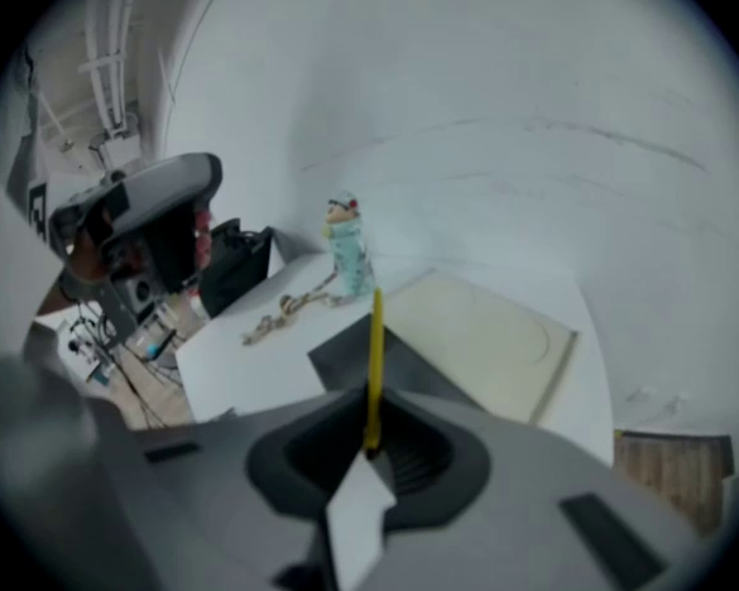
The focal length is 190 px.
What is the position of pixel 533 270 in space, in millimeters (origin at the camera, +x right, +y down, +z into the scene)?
(373, -57, 352)

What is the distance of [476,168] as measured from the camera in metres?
0.306

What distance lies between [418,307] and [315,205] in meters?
0.542

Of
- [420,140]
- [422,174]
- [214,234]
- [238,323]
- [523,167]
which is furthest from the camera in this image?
[214,234]

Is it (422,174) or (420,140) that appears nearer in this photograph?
(420,140)

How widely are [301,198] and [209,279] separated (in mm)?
404

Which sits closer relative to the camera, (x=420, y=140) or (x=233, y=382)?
(x=233, y=382)

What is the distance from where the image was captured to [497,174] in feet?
0.956

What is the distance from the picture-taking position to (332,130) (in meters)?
0.405

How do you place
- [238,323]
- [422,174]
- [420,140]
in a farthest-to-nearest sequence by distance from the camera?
[238,323] > [422,174] > [420,140]

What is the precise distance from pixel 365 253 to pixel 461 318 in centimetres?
22.0

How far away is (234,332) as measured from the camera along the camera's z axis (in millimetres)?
420

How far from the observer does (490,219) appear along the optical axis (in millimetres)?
350

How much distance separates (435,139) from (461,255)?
10.66 inches

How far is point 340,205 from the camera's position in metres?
0.325

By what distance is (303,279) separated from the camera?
572mm

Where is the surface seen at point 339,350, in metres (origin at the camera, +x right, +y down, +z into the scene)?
(-0.040, 0.073, 0.244)

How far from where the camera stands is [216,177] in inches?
3.65

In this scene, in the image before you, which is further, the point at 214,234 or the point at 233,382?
the point at 214,234

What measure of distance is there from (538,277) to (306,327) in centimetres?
51.8

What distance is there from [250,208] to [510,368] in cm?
114.3

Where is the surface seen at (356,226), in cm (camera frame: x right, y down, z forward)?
(-2.4, -12.9, 34.4)

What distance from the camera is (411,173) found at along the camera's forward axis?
38.7 centimetres
